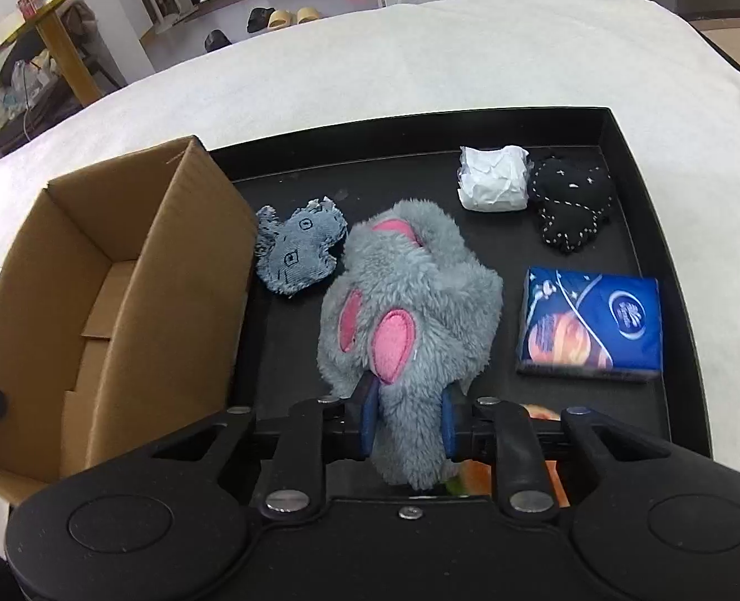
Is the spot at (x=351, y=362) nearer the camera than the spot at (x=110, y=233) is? yes
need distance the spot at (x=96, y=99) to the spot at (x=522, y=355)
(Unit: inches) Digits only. 53.3
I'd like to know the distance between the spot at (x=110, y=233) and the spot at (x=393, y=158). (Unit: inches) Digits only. 8.7
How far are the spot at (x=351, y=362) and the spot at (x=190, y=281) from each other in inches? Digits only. 4.0
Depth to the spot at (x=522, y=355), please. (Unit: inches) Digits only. 7.3
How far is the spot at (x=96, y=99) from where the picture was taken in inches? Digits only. 37.5
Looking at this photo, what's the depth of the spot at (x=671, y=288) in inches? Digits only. 6.6
